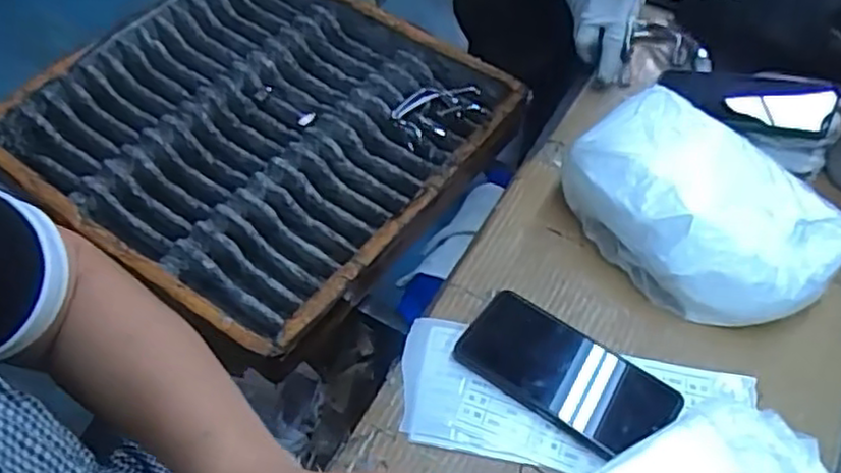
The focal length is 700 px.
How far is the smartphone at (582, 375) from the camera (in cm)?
53.7
